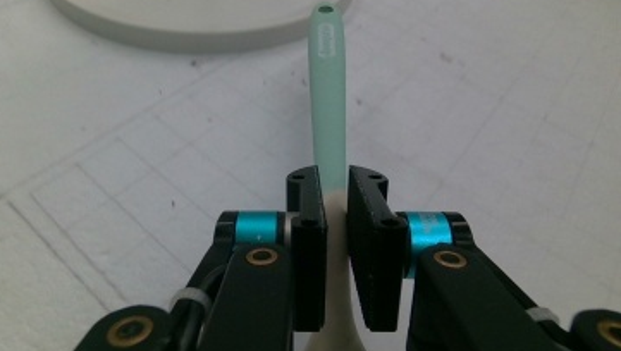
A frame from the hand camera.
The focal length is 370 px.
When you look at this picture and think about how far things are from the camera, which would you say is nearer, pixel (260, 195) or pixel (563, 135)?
Pixel (260, 195)
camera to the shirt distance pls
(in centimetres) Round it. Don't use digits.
Not in frame
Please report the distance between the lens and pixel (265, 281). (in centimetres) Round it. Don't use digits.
Six centimetres
